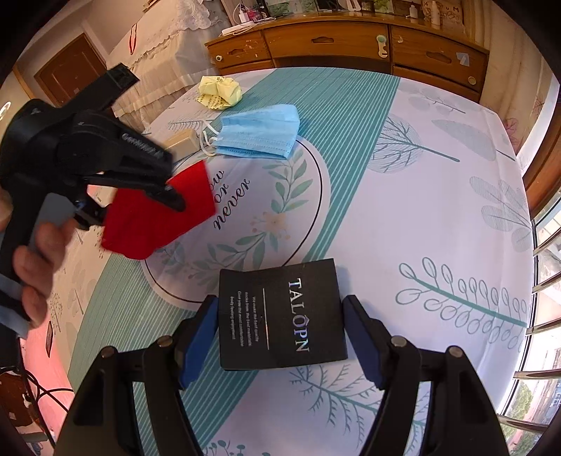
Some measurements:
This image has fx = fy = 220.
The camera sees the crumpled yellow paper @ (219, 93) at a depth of 24.6 cm.
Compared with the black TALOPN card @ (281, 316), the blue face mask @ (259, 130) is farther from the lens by 8.1 cm.
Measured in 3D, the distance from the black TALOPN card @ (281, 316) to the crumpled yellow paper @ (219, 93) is 30.0 cm.
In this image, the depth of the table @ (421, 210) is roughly 13.1 cm.
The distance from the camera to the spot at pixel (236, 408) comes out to 10.6 cm.
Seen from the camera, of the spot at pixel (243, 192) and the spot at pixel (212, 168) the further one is the spot at pixel (212, 168).
